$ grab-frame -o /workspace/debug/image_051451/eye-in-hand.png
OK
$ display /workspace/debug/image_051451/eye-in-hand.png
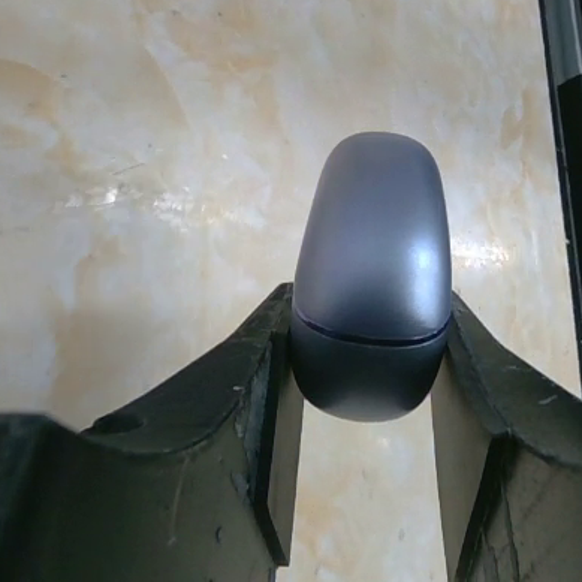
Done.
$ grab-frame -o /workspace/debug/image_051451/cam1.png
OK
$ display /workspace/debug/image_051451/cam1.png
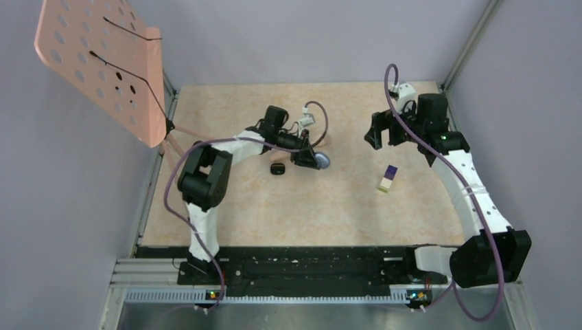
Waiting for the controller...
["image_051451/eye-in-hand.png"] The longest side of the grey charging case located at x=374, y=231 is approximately 57 millimeters.
